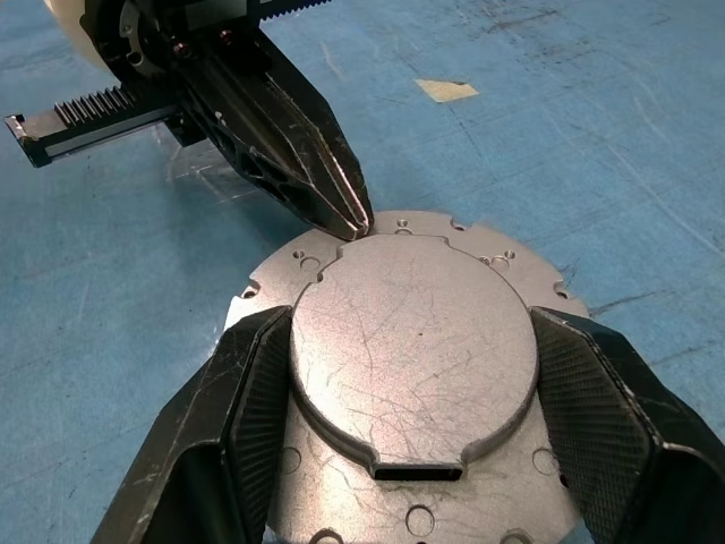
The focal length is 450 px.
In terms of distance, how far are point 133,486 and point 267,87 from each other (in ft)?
0.351

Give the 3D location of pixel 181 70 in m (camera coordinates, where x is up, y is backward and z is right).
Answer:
(0.059, -0.128, -0.051)

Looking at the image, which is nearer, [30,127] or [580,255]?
[30,127]

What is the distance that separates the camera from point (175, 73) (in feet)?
0.432

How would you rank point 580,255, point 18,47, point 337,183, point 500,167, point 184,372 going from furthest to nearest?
point 18,47 > point 500,167 > point 580,255 > point 184,372 > point 337,183

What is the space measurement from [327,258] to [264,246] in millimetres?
71

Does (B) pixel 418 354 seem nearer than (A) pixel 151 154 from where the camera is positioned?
Yes

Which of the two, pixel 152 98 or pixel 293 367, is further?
pixel 152 98

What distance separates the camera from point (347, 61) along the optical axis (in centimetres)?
27.4

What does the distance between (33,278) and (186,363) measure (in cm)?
8.1

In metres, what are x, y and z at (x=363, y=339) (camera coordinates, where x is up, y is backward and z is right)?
(-0.013, -0.091, 0.001)

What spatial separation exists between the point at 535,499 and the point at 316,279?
2.51 inches

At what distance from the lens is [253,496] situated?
70mm

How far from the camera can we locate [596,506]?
0.232 ft

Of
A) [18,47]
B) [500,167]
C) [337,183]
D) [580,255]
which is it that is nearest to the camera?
[337,183]

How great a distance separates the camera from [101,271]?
0.575ft

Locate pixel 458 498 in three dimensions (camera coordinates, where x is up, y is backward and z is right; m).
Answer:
(-0.038, -0.076, 0.017)

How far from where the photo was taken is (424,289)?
0.329ft

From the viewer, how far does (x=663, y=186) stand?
7.48 inches

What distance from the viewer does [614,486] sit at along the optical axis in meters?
0.067

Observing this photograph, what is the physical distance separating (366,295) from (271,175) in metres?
0.047

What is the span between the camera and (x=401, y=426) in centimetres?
7.9

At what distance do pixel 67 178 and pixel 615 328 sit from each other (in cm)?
24.5
